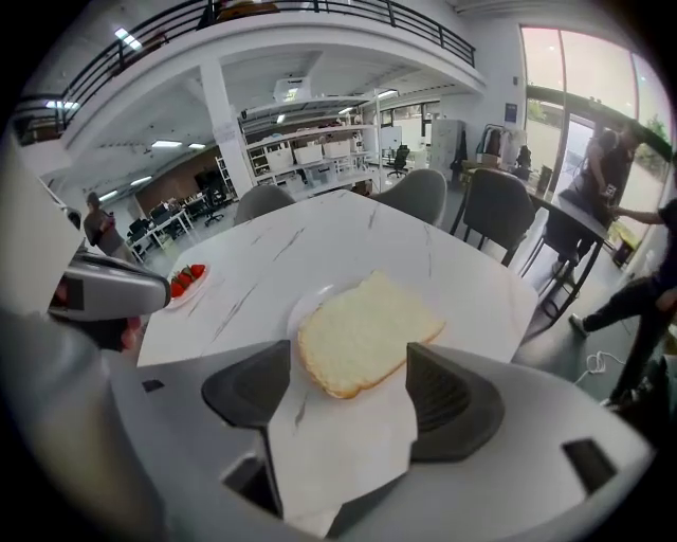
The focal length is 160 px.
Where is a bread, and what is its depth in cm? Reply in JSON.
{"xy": [365, 333], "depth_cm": 15.4}
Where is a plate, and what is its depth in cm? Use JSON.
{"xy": [308, 306], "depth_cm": 20.5}
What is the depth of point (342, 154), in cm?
196.5
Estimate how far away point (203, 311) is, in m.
0.226
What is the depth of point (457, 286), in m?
0.198
